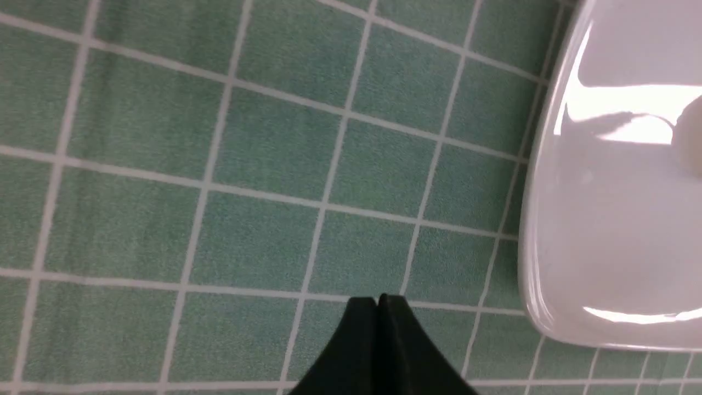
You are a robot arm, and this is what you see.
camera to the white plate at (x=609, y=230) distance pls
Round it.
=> About 27 centimetres
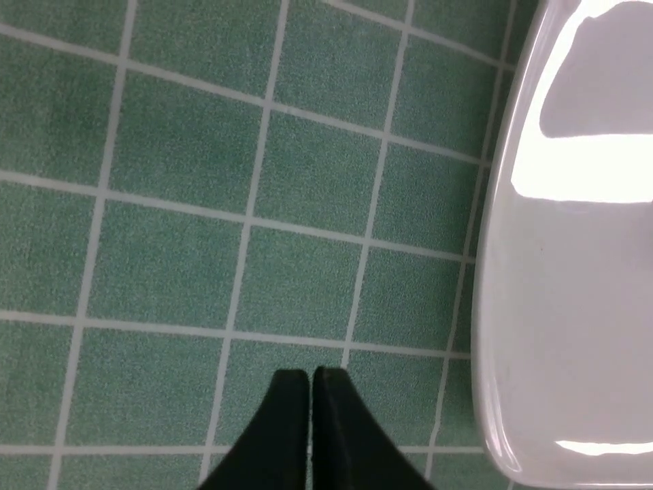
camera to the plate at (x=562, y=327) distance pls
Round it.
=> About 27 centimetres
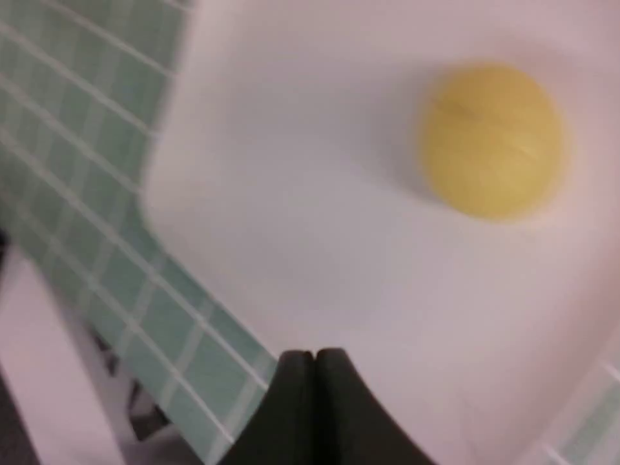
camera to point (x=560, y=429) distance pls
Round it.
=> About 25 centimetres
